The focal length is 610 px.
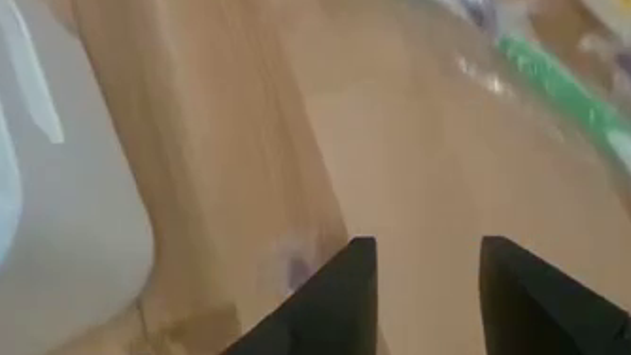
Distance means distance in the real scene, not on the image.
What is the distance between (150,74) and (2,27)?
0.068 m

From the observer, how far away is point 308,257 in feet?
0.680

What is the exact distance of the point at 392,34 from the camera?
22.3cm

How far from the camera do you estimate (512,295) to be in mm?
85

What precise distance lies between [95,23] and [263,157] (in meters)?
0.096

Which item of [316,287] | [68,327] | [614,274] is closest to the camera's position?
[316,287]

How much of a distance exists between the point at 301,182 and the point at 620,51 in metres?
0.114

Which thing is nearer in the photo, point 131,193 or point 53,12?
point 131,193

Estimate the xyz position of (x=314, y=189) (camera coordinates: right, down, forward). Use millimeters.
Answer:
(0, 4, 214)

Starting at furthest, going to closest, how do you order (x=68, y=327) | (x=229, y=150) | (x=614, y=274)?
(x=229, y=150) → (x=68, y=327) → (x=614, y=274)

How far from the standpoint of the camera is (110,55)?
25.0cm

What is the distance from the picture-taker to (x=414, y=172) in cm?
20.6

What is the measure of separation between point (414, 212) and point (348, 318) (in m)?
0.133

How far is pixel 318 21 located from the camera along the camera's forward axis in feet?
0.761

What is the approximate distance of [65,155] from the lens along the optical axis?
7.05 inches

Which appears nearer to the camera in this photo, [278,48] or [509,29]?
[509,29]

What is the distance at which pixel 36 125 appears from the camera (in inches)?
6.65

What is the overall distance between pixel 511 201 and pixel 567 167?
0.072ft

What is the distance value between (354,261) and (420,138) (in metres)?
0.123

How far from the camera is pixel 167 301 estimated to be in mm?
215

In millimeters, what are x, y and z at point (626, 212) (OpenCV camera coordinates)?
(99, 11, 186)

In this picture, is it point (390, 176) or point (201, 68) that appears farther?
point (201, 68)

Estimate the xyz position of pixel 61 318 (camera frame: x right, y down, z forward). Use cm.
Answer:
(-7.6, 4.2, 19.4)
